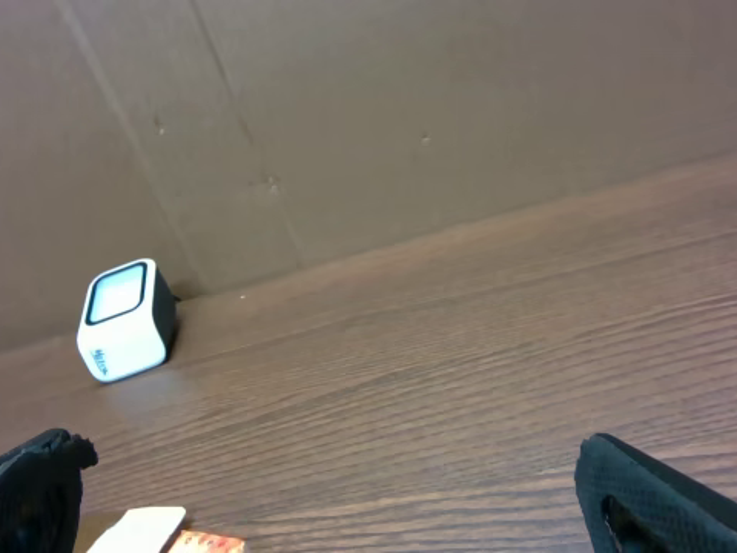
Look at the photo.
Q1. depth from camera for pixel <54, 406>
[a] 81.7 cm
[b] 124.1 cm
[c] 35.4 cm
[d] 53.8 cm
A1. [d] 53.8 cm

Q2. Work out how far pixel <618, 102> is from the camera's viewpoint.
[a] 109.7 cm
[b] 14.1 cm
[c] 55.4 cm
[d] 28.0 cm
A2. [c] 55.4 cm

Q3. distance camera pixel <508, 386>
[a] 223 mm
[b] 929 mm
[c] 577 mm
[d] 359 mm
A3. [d] 359 mm

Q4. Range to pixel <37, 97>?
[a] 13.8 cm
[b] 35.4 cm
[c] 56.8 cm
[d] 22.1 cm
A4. [c] 56.8 cm

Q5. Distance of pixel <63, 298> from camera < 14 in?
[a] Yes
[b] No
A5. [b] No

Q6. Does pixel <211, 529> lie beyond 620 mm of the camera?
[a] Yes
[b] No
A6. [b] No

